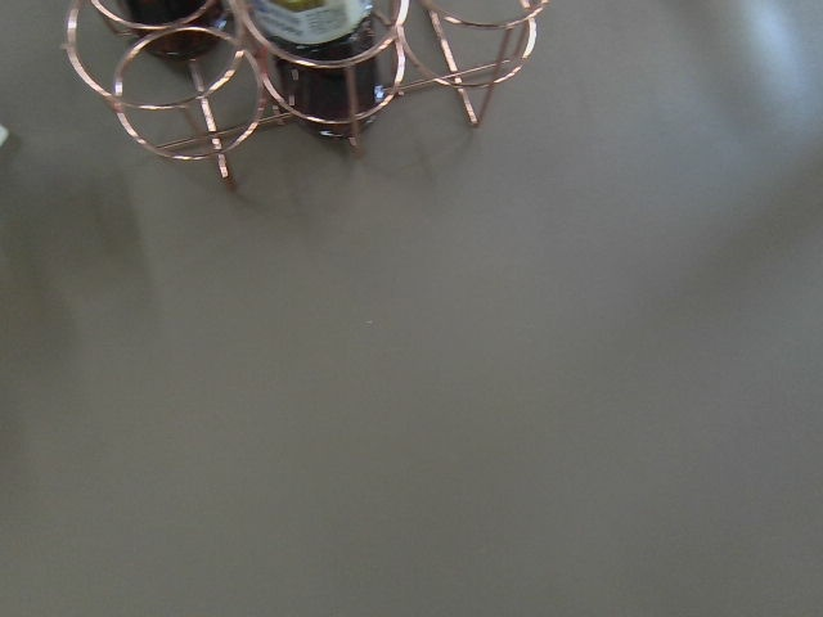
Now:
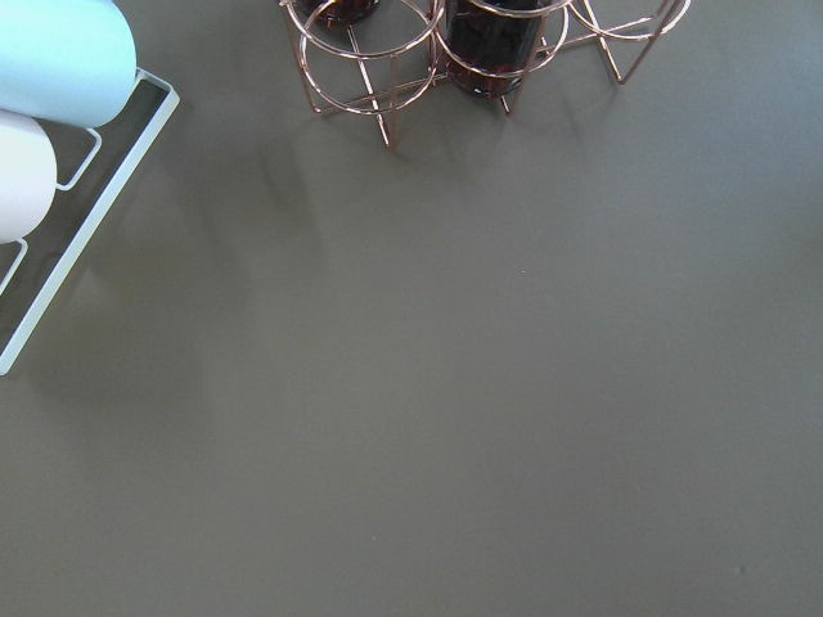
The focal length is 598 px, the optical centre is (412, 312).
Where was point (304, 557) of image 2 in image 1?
out of view
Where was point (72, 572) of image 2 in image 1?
out of view
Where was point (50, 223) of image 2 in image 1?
out of view
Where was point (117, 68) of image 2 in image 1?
out of view
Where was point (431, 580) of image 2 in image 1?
out of view
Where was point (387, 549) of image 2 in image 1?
out of view
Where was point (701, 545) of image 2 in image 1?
out of view
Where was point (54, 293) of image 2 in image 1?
out of view
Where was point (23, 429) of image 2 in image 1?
out of view
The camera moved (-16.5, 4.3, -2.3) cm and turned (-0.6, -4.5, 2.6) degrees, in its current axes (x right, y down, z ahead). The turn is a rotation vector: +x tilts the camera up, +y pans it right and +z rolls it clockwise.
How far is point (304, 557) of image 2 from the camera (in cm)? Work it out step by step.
Match in image 1: out of view, so can't triangulate
Estimated depth ≈ 38.1 cm
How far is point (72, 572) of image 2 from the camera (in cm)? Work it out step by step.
Match in image 1: out of view, so can't triangulate
Estimated depth ≈ 37.5 cm
